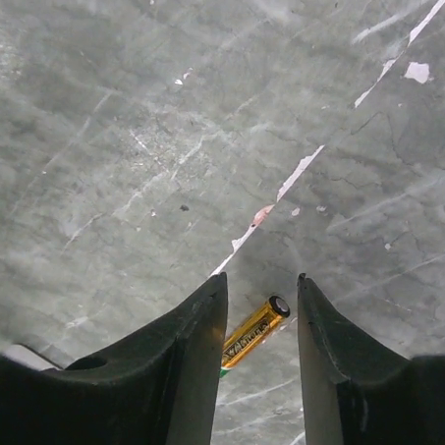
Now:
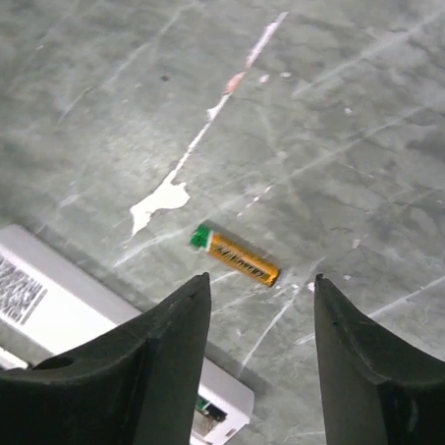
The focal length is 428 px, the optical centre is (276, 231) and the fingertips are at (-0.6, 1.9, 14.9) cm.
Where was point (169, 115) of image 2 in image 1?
[188, 244]
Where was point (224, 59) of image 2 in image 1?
[252, 191]
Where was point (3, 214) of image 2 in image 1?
[4, 332]
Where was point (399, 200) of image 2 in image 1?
[437, 333]
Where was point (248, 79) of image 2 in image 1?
[277, 211]
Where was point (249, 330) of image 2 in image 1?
out of view
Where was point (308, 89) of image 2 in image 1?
[345, 224]
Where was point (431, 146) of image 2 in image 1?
out of view
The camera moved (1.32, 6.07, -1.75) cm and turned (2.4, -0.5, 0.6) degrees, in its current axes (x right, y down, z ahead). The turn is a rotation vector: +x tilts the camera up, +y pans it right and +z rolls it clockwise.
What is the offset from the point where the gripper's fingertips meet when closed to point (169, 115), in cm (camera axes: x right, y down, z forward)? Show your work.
Match in image 1: (188, 244)
Lens distortion: small
Without the rotation = (188, 244) rotated by (-2.4, 0.5, -0.6) degrees = (192, 263)
Parallax in y = 263 − 115 = 148 px
Pixels from centre = 263 − 231 = 32 px
Depth = (focal length × move down − pixels from centre × move ahead) / parallax = (428 × 6.07 − 32 × (-1.75)) / 148 = (2597.96 − (-56)) / 148 = 2653.96 / 148 = 17.9 cm
Right of the camera = (x − centre x) × depth / focal length = (169 − 276) × 17.9 / 428 = -4.5 cm
Down from the camera = (y − centre y) × depth / focal length = (115 − 231) × 17.9 / 428 = -4.9 cm
From the fingertips = (right, down, depth) − fingertips = (-4.5, -4.9, 17.9) − (-0.6, 1.9, 14.9) = (-3.9, -6.8, 3.0) cm
Between the fingers? no
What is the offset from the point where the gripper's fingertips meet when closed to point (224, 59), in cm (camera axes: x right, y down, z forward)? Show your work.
Match in image 1: (252, 191)
Lens distortion: small
Without the rotation = (252, 191) rotated by (-2.4, 0.5, -0.6) degrees = (255, 209)
Parallax in y = 209 − 59 = 150 px
Pixels from centre = 209 − 231 = -22 px
Depth = (focal length × move down − pixels from centre × move ahead) / parallax = (428 × 6.07 − (-22) × (-1.75)) / 150 = (2597.96 − 38.5) / 150 = 2559.46 / 150 = 17.1 cm
Right of the camera = (x − centre x) × depth / focal length = (224 − 276) × 17.1 / 428 = -2.1 cm
Down from the camera = (y − centre y) × depth / focal length = (59 − 231) × 17.1 / 428 = -6.9 cm
From the fingertips = (right, down, depth) − fingertips = (-2.1, -6.9, 17.1) − (-0.6, 1.9, 14.9) = (-1.5, -8.8, 2.2) cm
Between the fingers? no
